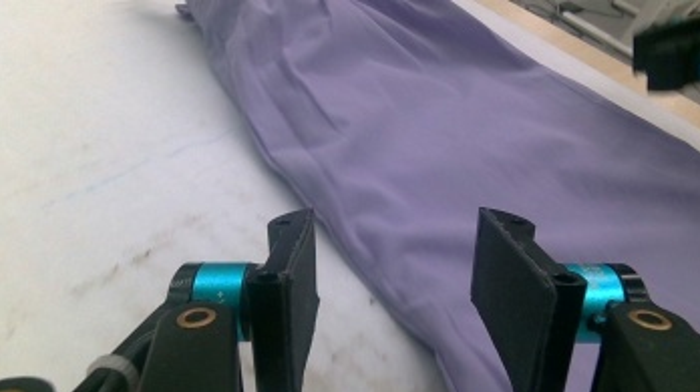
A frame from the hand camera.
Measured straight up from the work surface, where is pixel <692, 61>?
~64 mm.
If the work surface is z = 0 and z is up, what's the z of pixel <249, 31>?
~23 mm.
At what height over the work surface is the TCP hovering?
~42 mm.
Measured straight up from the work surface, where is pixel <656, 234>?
~0 mm.
